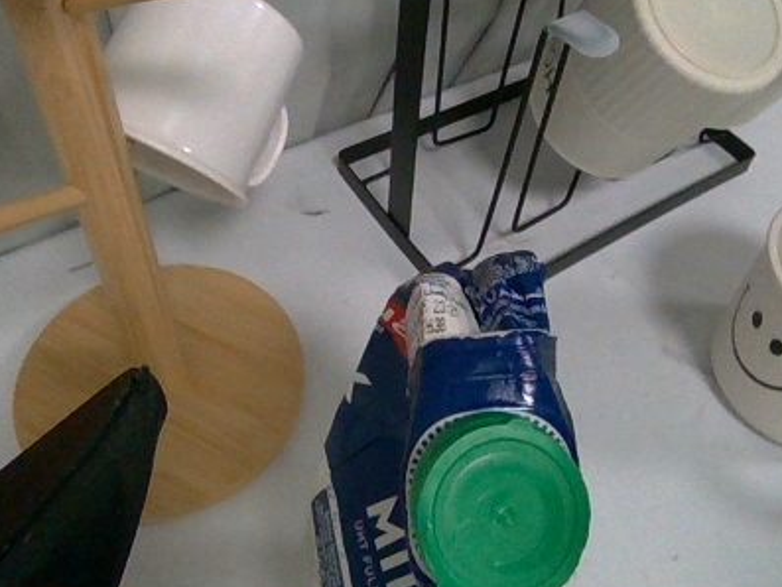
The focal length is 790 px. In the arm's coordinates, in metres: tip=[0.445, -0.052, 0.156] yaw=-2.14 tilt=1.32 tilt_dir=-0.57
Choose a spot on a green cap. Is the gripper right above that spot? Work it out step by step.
Green cap: pixel (497, 515)
Spot straight below the gripper: (436, 507)
Error right in the picture ~ 0.010 m
Error up in the picture ~ -0.001 m
Picture right, in the arm's axes = (cos(yaw), sin(yaw)) = (cos(-2.14), sin(-2.14)) = (-0.539, -0.842)
Picture up, in the arm's axes = (-sin(yaw), cos(yaw)) = (0.842, -0.539)
Move = error right * picture right + error up * picture up = 0.010 * (-0.539, -0.842) + (-0.001) * (0.842, -0.539) = (-0.006, -0.008) m
Goal = tip + move = (0.445, -0.052) + (-0.006, -0.008) = (0.439, -0.060) m
Distance to move = sqrt((-0.006)**2 + (-0.008)**2) = 0.010 m
Lined up (within 0.02 m)? 0.010 < 0.02, so yes
